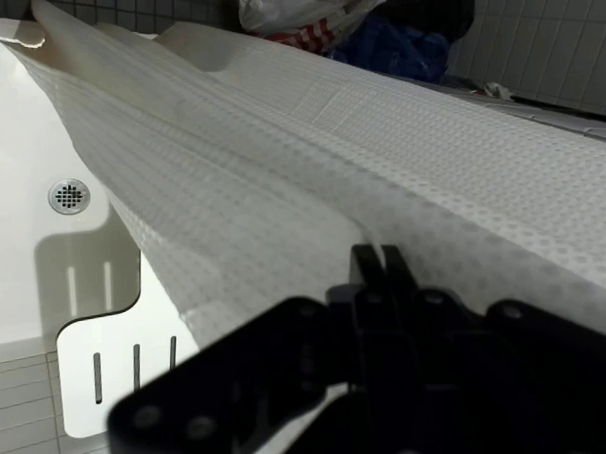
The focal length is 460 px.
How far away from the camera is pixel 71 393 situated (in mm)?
1074

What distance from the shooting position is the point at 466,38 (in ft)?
6.050

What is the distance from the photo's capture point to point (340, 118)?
23.51 inches

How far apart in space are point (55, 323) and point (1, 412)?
13.19 inches

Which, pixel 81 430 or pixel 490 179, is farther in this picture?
pixel 81 430

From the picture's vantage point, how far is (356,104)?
1.960 ft

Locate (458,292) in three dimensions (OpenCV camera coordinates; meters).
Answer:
(0.056, 0.024, 0.167)

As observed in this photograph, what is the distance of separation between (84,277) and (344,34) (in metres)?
1.121

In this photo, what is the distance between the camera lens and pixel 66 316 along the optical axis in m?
1.516

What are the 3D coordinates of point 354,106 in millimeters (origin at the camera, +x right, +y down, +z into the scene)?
(66, -156, 599)

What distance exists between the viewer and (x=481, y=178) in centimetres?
42.7

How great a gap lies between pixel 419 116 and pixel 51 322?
1.426m

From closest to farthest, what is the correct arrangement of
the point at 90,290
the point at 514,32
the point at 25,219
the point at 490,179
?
the point at 490,179 < the point at 25,219 < the point at 90,290 < the point at 514,32

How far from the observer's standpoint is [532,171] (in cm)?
40.8

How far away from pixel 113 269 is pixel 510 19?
1.667 meters

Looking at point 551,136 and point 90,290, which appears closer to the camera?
point 551,136

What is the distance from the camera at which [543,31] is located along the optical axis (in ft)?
5.313
